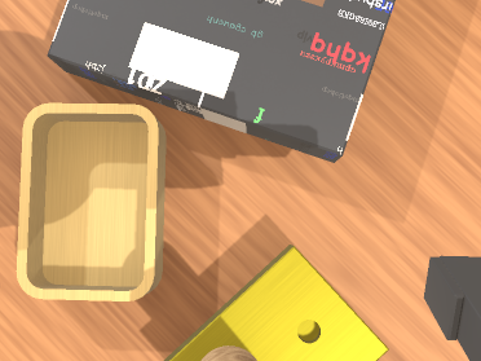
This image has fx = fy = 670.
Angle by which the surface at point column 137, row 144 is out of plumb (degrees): 90 degrees
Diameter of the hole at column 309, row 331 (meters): 0.008 m
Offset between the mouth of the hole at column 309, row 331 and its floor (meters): 0.005 m
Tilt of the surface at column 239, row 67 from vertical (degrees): 90 degrees
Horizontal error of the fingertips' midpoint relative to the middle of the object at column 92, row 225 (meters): 0.052 m
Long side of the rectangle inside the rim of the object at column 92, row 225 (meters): 0.062 m
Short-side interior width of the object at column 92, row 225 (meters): 0.041 m
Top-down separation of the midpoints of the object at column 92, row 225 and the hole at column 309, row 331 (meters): 0.087 m
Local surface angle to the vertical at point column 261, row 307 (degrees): 90 degrees
